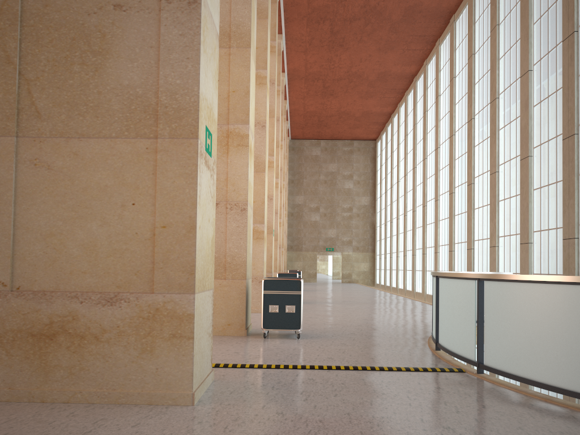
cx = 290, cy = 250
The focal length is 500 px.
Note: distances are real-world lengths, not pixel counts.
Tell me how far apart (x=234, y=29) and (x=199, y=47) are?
7.44 m

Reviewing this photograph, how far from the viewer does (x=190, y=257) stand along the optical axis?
21.8 ft

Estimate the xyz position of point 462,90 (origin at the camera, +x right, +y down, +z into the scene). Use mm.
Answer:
(9971, -9218, 28976)

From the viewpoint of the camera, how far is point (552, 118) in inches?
734

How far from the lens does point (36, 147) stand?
6.74m

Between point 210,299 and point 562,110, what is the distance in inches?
618

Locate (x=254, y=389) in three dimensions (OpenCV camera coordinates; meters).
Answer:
(-0.53, 2.07, 7.43)

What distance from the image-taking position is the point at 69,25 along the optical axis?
22.3 feet

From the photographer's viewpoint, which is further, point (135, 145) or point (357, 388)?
point (357, 388)

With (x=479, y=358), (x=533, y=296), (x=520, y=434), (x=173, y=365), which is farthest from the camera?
(x=479, y=358)

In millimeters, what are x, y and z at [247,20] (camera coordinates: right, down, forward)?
(-1147, -6159, 13440)

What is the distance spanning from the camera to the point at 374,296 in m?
32.6

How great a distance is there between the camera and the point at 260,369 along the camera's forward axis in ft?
29.4

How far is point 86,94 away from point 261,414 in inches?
189

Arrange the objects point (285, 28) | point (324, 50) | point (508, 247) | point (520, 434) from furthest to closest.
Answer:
point (324, 50), point (285, 28), point (508, 247), point (520, 434)

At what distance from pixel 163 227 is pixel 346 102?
43097mm

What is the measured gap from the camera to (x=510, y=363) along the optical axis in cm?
790

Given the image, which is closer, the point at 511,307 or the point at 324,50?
the point at 511,307

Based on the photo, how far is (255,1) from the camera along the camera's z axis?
14.6 metres

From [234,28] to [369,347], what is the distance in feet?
29.6

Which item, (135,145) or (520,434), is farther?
(135,145)

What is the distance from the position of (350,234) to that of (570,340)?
2121 inches

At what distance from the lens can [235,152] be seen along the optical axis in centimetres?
1332
